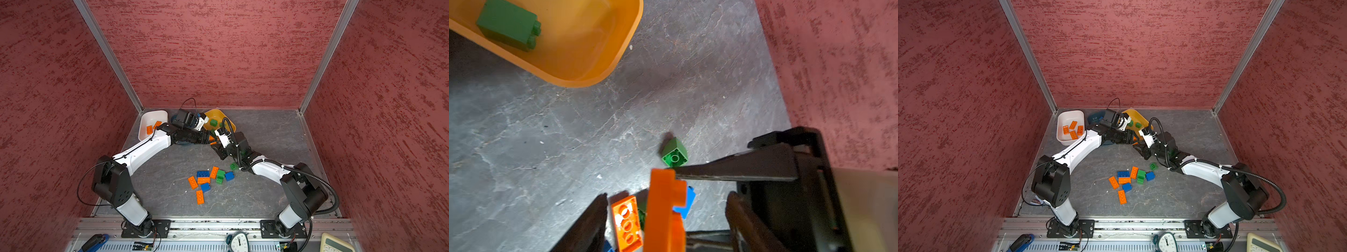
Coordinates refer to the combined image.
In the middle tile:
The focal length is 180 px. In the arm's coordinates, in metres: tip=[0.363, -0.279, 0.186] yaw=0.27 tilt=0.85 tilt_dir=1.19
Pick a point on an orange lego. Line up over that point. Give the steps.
Orange lego: at (662, 218)
Spot straight below the gripper: (665, 204)
Error right in the image: about -0.010 m
Error up in the image: about 0.000 m
Image right, in the arm's axes = (cos(yaw), sin(yaw)) = (cos(0.27), sin(0.27)) = (0.964, 0.267)
Image up, in the arm's axes = (-sin(yaw), cos(yaw)) = (-0.267, 0.964)
Move = error right * image right + error up * image up = -0.010 * (0.964, 0.267) + 0.000 * (-0.267, 0.964) = (-0.010, -0.003) m
Target = tip + move = (0.363, -0.279) + (-0.010, -0.003) = (0.353, -0.282) m
Length of the move = sqrt((-0.010)^2 + (-0.003)^2) = 0.010 m
Lined up before the move (within 0.02 m)? 0.010 < 0.02, so yes
